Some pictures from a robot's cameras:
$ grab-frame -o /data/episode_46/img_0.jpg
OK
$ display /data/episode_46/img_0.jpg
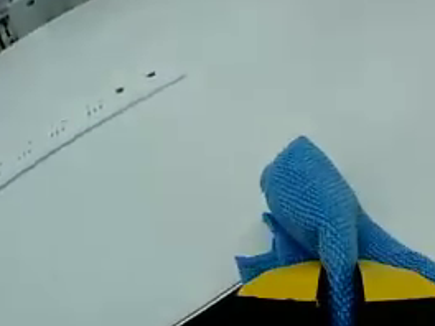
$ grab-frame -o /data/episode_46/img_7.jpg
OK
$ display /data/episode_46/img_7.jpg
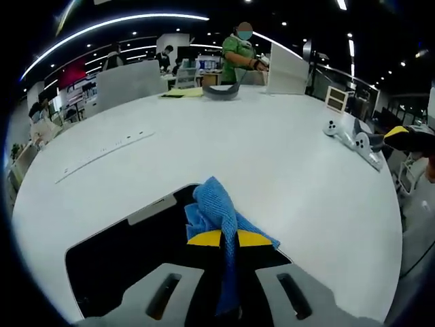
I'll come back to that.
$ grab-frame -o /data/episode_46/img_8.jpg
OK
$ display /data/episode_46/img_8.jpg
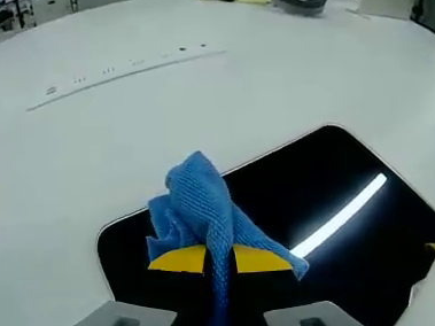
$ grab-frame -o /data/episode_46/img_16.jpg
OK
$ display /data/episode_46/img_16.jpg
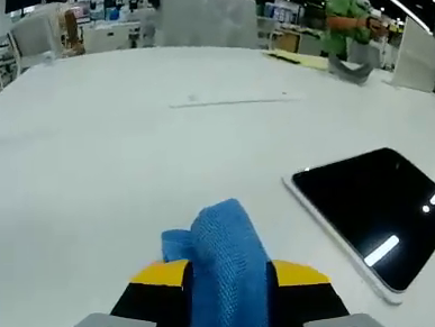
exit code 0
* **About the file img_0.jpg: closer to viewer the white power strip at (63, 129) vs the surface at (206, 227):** the surface at (206, 227)
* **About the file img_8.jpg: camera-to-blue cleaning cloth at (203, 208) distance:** 12 centimeters
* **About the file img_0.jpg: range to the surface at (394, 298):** 8 centimeters
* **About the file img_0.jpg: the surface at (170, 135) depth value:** 24 centimeters
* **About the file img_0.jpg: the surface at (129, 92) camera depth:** 31 centimeters
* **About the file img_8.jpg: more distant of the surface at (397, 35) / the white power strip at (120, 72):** the surface at (397, 35)
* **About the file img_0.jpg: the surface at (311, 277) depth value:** 9 centimeters
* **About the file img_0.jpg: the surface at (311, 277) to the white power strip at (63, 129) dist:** 28 centimeters
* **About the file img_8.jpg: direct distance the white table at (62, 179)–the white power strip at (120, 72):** 18 centimeters
